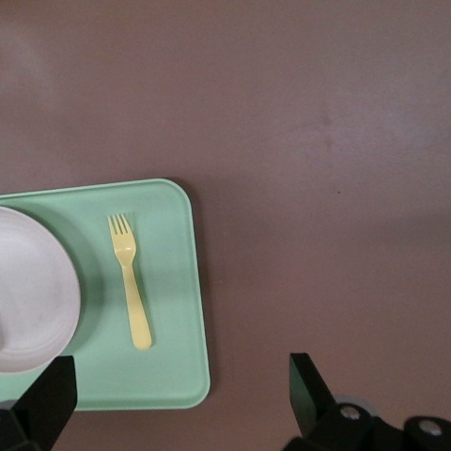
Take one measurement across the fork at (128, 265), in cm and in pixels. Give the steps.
Physical size: about 15.8 cm
Edge pixels: (118, 214), (146, 348)
Size in the image = sqrt((146 - 118)^2 + (348 - 214)^2) = 137 px
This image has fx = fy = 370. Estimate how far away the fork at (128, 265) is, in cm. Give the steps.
Distance from the camera = focal length * physical size / size in the image = 370 * 15.8 / 137 = 42.7 cm
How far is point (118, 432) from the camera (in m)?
0.448
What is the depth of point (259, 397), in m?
0.420
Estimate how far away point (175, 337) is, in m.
0.416
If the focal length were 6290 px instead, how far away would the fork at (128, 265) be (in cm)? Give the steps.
Distance from the camera = focal length * physical size / size in the image = 6290 * 15.8 / 137 = 725.4 cm
